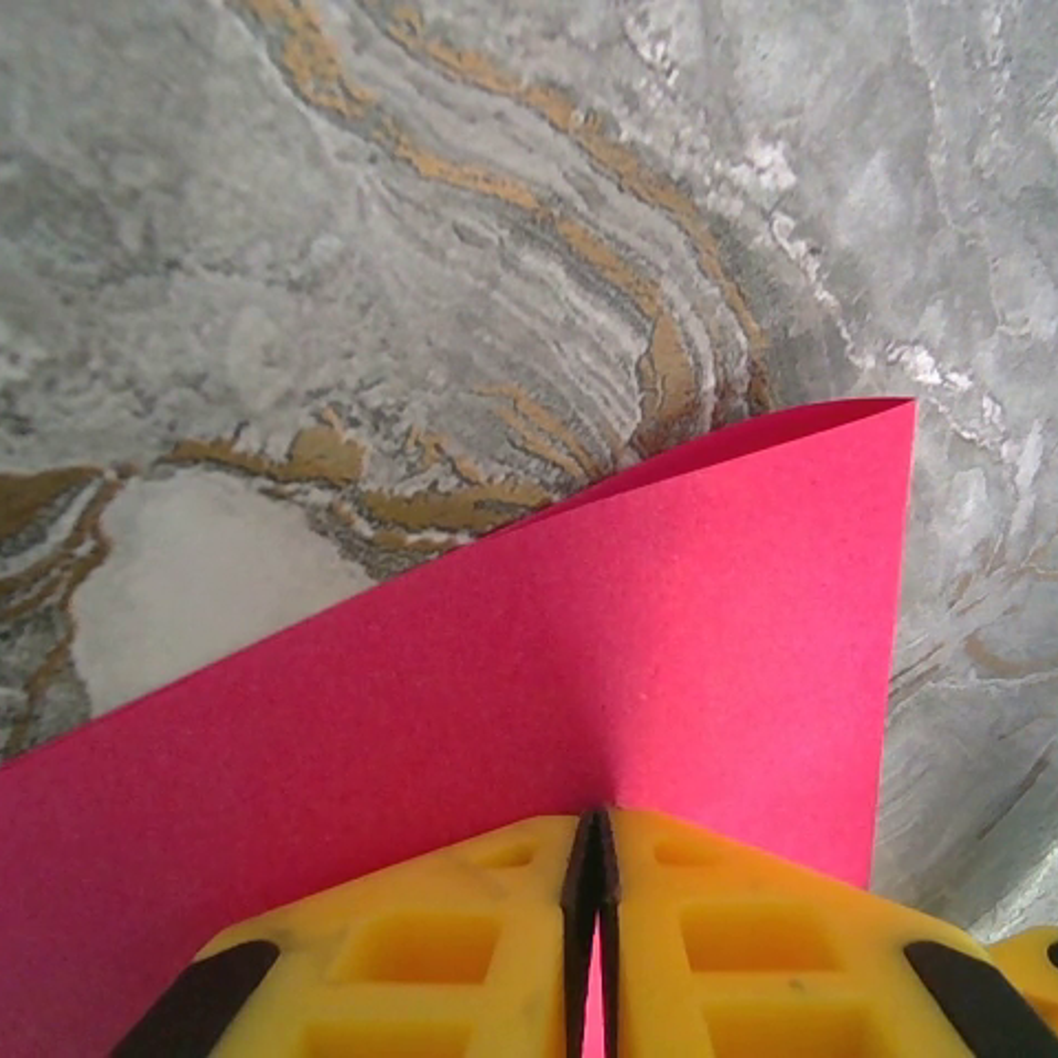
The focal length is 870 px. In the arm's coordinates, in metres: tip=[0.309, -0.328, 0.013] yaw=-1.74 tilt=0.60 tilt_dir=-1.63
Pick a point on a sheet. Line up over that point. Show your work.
Sheet: at (523, 706)
Spot straight below the gripper: (585, 851)
Gap right in the image ≈ -0.008 m
Gap up in the image ≈ 0.022 m
Image right, in the arm's axes = (cos(yaw), sin(yaw)) = (cos(-1.74), sin(-1.74)) = (-0.168, -0.986)
Image up, in the arm's axes = (-sin(yaw), cos(yaw)) = (0.986, -0.168)
Move = gap right × image right + gap up × image up = -0.008 × (-0.168, -0.986) + 0.022 × (0.986, -0.168) = (0.023, 0.004) m
Target = tip + move = (0.309, -0.328) + (0.023, 0.004) = (0.332, -0.324) m
Length of the move = √(0.023² + 0.004²) = 0.023 m
Lined up before the move (within 0.02 m)? 0.023 ≥ 0.02, so no
